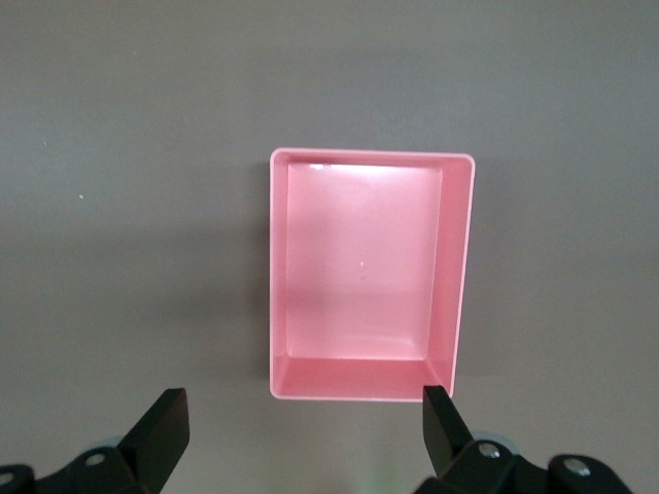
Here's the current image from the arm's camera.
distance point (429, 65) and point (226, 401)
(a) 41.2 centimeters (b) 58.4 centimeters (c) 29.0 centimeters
b
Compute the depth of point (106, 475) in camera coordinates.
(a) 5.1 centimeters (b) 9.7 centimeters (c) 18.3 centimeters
b
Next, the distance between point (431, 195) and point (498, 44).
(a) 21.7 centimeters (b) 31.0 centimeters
a
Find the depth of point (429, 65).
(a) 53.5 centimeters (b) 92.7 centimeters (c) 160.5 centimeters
a
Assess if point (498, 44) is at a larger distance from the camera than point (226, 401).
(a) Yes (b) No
b
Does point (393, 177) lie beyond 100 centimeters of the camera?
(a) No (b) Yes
a
